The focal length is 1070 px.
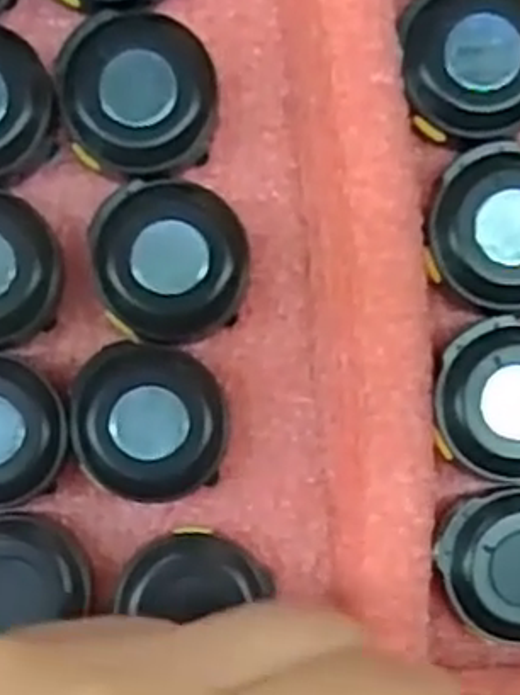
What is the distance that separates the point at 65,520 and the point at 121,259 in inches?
2.06

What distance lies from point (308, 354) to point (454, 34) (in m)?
0.064

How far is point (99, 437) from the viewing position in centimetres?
20.0

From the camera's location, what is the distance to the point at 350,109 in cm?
20.8

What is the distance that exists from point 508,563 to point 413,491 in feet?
0.073

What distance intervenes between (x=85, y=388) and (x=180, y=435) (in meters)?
0.020

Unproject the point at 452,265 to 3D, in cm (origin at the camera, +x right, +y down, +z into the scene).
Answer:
(3.6, -1.5, 20.6)

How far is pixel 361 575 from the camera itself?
19.9 cm

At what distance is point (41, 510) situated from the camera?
209 mm

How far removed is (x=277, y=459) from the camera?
210 millimetres

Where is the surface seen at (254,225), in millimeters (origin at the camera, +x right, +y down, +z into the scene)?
(-1, -23, 215)

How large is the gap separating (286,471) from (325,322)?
3.0 centimetres

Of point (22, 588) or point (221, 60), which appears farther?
point (221, 60)

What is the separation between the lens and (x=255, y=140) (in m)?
0.217

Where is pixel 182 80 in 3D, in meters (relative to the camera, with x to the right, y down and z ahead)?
(-0.014, -0.049, 0.207)

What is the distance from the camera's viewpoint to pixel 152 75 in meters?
0.207

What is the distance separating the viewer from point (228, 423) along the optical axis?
0.211m

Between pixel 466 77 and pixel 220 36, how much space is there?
0.049m

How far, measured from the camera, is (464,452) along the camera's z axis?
204 millimetres
